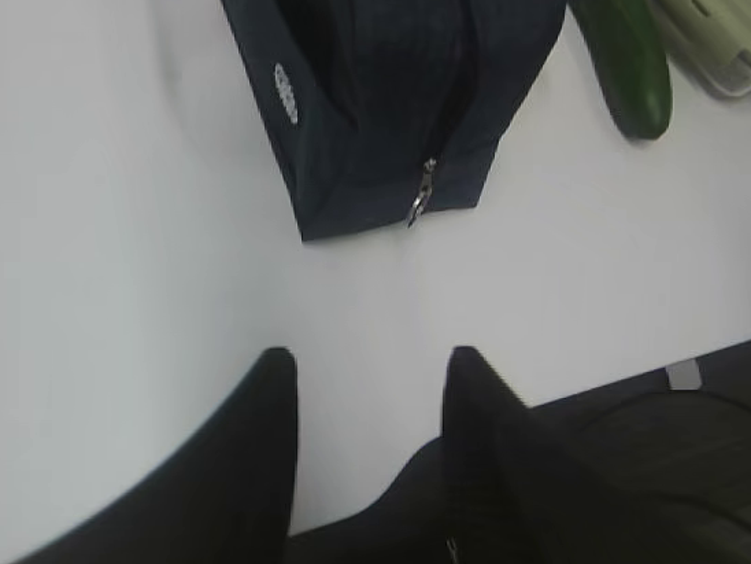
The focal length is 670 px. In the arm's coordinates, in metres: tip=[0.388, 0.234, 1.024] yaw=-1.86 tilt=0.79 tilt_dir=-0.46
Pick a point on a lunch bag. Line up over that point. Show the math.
Lunch bag: pixel (385, 48)
Spot straight below the gripper: (277, 482)
Error right in the image ≈ 0.023 m
Error up in the image ≈ 0.156 m
Image right, in the arm's axes = (cos(yaw), sin(yaw)) = (cos(-1.86), sin(-1.86)) = (-0.285, -0.958)
Image up, in the arm's axes = (-sin(yaw), cos(yaw)) = (0.958, -0.285)
Move = error right * image right + error up * image up = 0.023 * (-0.285, -0.958) + 0.156 * (0.958, -0.285) = (0.143, -0.066) m
Goal = tip + move = (0.388, 0.234) + (0.143, -0.066) = (0.531, 0.168) m
Length of the move = sqrt(0.143^2 + (-0.066)^2) = 0.157 m
Lined up to begin with (within 0.02 m)? 0.157 >= 0.02, so no
